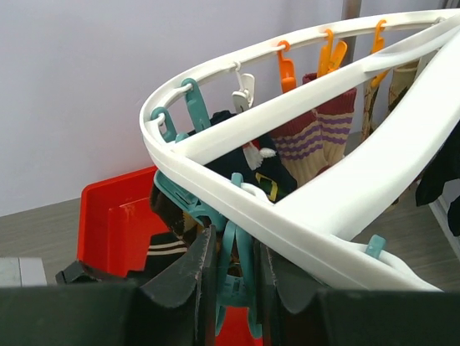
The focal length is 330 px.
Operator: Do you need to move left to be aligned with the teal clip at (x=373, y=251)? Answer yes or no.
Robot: No
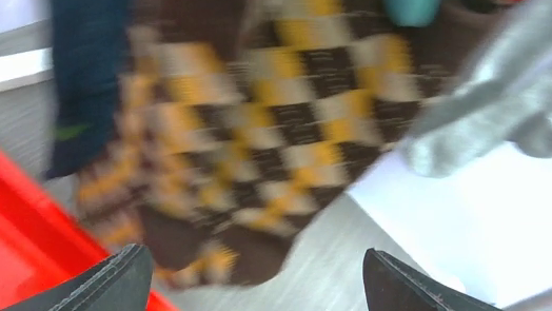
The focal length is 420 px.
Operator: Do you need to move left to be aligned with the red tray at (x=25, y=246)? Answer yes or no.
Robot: Yes
